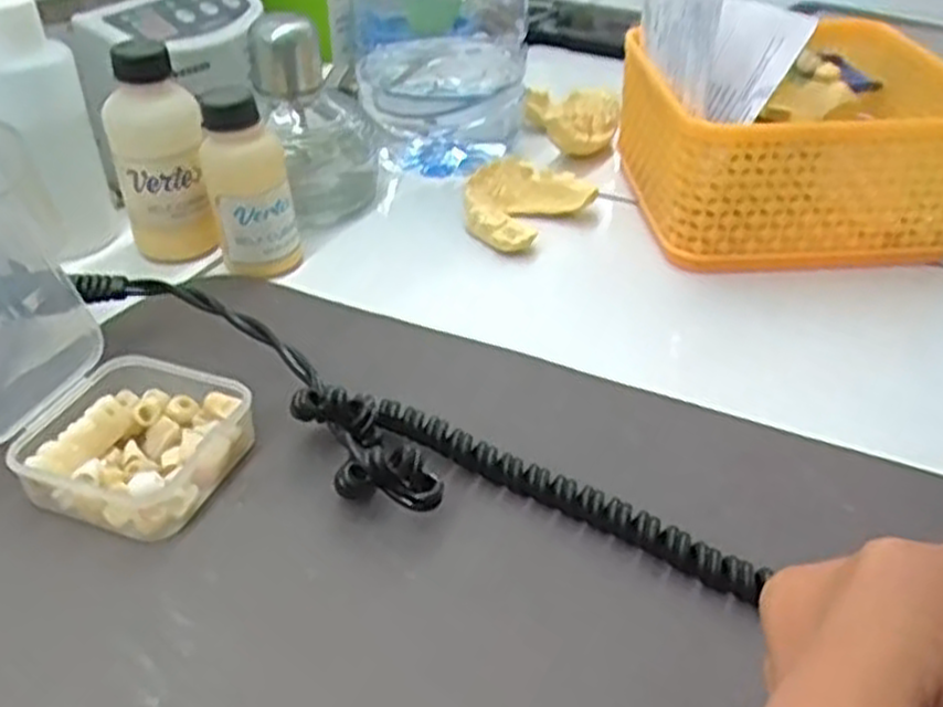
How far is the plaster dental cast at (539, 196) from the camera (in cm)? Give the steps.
Edges: (463, 193), (598, 193)
True size: about 6.1 cm
Apparent size = 598 - 463 = 135 px
Focal length: about 870 px
Distance from the camera = focal length * true size / apparent size = 870 * 6.1 / 135 = 39.3 cm
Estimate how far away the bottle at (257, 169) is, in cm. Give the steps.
Edges: (229, 86), (266, 278)
True size: about 7.8 cm
Apparent size = sqrt((266 - 229)^2 + (278 - 86)^2) = 196 px
Distance from the camera = focal length * true size / apparent size = 870 * 7.8 / 196 = 34.6 cm
